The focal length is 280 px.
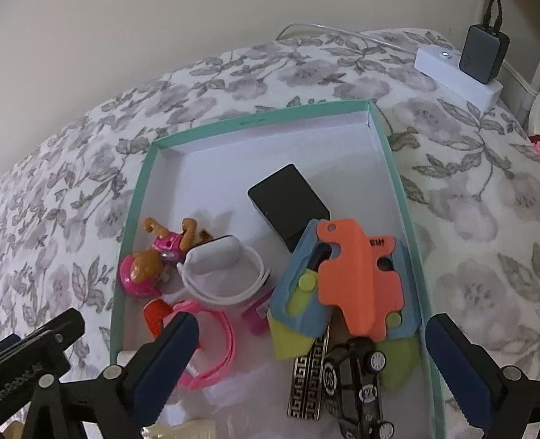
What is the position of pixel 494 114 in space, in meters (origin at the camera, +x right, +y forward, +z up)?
(0.260, 0.228, 0.133)

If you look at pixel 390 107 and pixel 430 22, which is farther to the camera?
pixel 430 22

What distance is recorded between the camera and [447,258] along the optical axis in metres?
0.175

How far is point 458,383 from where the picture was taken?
6.3 cm

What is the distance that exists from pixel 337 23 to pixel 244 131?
0.308 m

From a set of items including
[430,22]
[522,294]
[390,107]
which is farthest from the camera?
[430,22]

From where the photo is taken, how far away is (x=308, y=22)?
38.4 cm

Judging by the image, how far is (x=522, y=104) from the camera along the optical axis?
257mm

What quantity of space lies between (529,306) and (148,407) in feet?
0.820

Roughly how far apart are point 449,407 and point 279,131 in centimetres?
28.2

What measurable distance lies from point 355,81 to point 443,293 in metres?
0.260

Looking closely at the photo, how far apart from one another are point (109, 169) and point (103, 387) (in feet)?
1.122

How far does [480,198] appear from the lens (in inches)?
7.42

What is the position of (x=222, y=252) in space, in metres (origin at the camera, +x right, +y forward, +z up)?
(-0.033, 0.189, -0.023)

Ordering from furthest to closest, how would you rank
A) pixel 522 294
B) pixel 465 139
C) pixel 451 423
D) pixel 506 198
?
pixel 465 139
pixel 506 198
pixel 522 294
pixel 451 423

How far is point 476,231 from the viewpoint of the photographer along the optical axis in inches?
6.96

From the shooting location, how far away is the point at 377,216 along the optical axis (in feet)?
0.669

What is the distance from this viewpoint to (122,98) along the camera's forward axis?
433 mm

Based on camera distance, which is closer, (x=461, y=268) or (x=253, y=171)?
(x=461, y=268)

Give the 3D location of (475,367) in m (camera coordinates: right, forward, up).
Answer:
(0.061, 0.057, -0.045)

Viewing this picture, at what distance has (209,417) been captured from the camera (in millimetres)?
162

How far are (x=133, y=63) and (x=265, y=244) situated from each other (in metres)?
0.470
